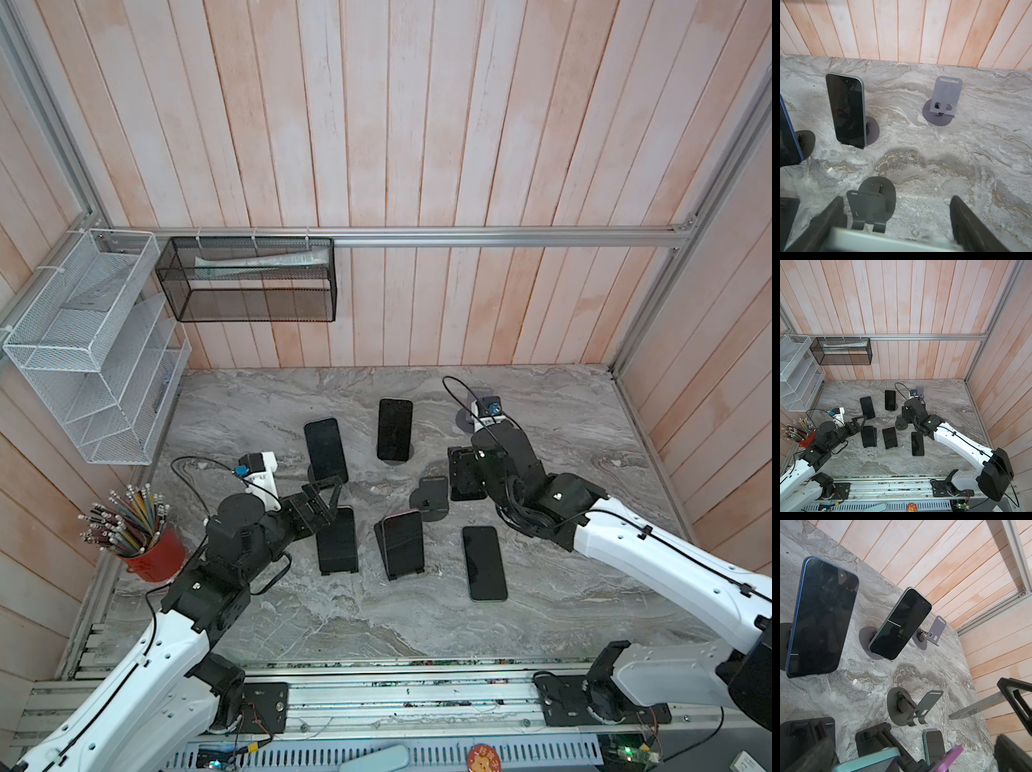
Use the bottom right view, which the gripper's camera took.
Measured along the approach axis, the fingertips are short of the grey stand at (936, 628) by 42 cm.
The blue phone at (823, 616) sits 21 cm from the camera.
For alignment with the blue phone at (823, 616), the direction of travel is left.
